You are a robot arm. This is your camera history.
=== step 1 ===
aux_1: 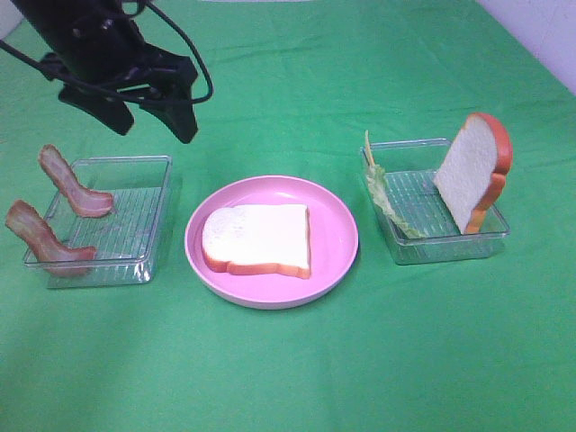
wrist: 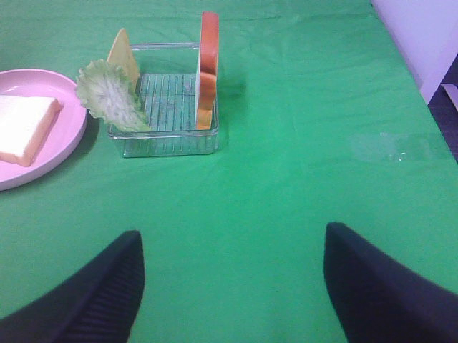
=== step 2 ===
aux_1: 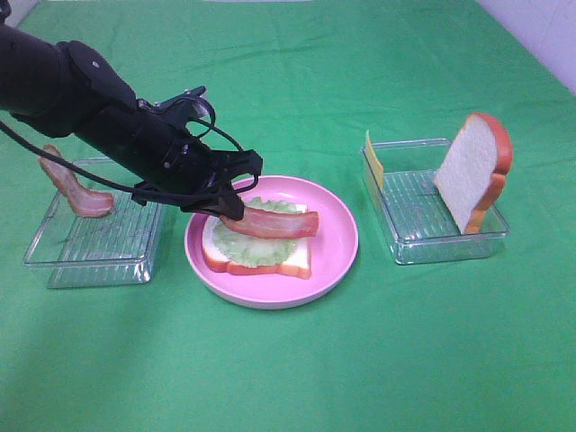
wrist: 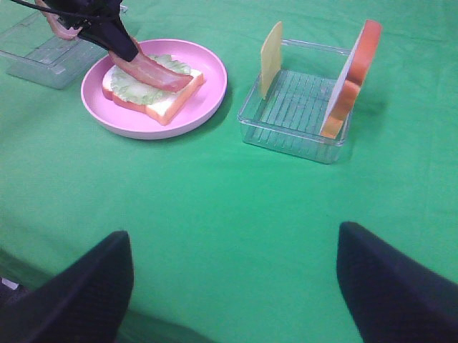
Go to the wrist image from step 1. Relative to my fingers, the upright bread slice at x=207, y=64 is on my left.
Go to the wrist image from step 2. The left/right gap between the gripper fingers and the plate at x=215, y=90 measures 12 millimeters to the left.
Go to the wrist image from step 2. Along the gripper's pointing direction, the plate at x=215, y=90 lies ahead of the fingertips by 430 millimeters.
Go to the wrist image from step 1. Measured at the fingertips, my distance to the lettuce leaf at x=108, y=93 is 379 millimeters.
